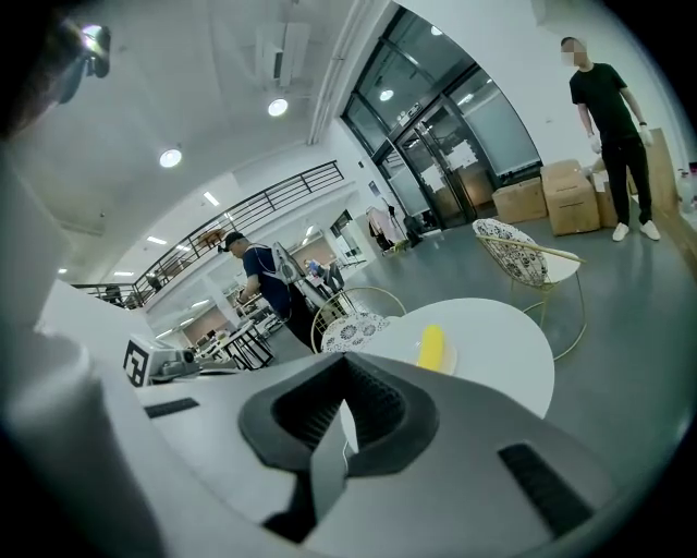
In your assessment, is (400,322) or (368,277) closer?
(400,322)

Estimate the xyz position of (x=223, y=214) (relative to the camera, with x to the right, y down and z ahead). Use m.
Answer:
(-3.552, -1.758, 3.947)

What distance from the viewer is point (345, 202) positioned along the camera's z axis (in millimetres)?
5402

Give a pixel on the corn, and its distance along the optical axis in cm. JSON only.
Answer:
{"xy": [432, 348], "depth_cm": 33.1}

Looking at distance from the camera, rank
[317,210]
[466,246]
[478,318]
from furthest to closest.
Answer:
1. [317,210]
2. [466,246]
3. [478,318]

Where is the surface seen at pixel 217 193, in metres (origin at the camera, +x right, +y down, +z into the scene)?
(-3.765, -2.370, 3.764)

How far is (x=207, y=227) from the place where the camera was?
389.5 centimetres

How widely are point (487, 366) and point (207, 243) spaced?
19.194 feet

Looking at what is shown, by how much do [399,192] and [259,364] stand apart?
5.127m

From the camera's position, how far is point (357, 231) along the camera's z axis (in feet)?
17.430

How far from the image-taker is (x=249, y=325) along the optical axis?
90.38 inches

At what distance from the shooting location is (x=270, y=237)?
452.3cm

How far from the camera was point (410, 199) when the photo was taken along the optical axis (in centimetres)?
404.7

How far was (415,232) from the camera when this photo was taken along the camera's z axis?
13.129 ft

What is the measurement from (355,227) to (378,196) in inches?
50.95

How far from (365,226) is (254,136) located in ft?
13.252

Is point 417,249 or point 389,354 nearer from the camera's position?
point 389,354

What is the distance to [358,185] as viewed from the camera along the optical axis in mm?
4699
